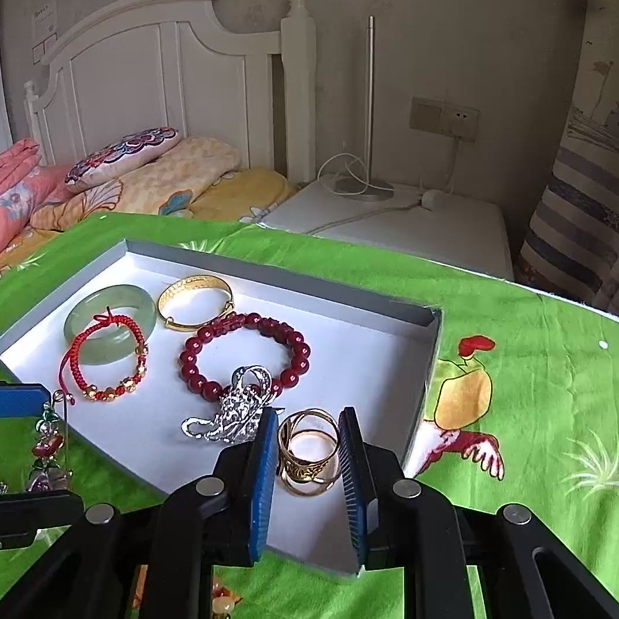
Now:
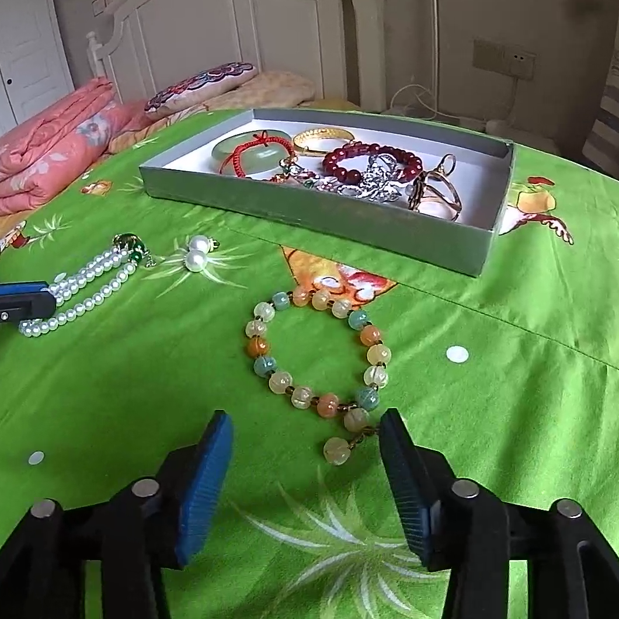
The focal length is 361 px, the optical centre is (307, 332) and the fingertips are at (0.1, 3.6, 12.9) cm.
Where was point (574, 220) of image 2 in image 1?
[513, 422]
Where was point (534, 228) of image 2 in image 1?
[451, 465]
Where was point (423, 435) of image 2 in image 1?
out of view
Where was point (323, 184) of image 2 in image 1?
[174, 401]
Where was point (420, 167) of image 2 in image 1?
[306, 361]
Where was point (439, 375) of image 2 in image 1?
out of view
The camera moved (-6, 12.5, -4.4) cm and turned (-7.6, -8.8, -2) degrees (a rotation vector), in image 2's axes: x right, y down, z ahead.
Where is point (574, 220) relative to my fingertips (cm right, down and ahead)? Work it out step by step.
In image 1: (513, 422)
Lens distortion: too large to triangulate
Depth ≈ 21.7 cm
Right of the camera ≈ 21.2 cm
Down from the camera ≈ -8.9 cm
From the fingertips = (right, down, depth) − fingertips = (21.2, -8.9, 21.7) − (0.1, 3.6, 12.9) = (21.1, -12.5, 8.8) cm
Would closing now pinch that exact spot? no
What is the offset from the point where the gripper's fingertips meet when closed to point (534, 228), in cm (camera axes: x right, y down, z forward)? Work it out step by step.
In image 1: (451, 465)
Lens distortion: too large to triangulate
Depth ≈ 20.9 cm
Right of the camera ≈ 15.9 cm
Down from the camera ≈ -7.3 cm
From the fingertips = (right, down, depth) − fingertips = (15.9, -7.3, 20.9) − (0.1, 3.6, 12.9) = (15.8, -10.9, 8.0) cm
Would closing now pinch that exact spot? no
